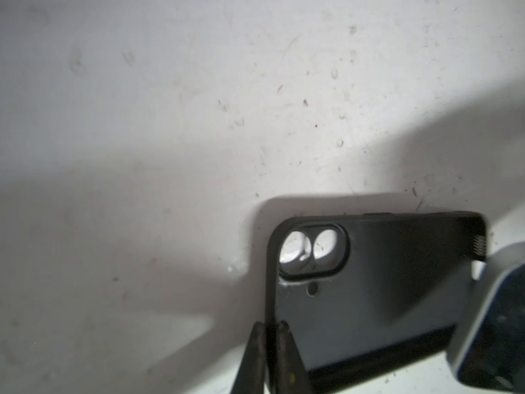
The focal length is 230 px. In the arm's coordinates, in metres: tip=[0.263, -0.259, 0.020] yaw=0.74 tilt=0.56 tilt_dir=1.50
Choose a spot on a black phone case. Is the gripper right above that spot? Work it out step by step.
Black phone case: pixel (379, 309)
Where the gripper would land: (258, 322)
Offset right in the picture ≈ 0.068 m
Offset up in the picture ≈ -0.008 m, after correcting for the viewing angle (in raw pixels, the point is above the landing spot)
Picture right, in the arm's axes = (cos(yaw), sin(yaw)) = (cos(0.74), sin(0.74)) = (0.738, 0.674)
Picture up, in the arm's axes = (-sin(yaw), cos(yaw)) = (-0.674, 0.738)
Move = offset right · picture right + offset up · picture up = 0.068 · (0.738, 0.674) + (-0.008) · (-0.674, 0.738) = (0.056, 0.040) m
New position = tip + move = (0.263, -0.259) + (0.056, 0.040) = (0.319, -0.219) m
Length of the move = √(0.056² + 0.040²) = 0.069 m
Lined up (within 0.02 m)? 0.069 ≥ 0.02, so no
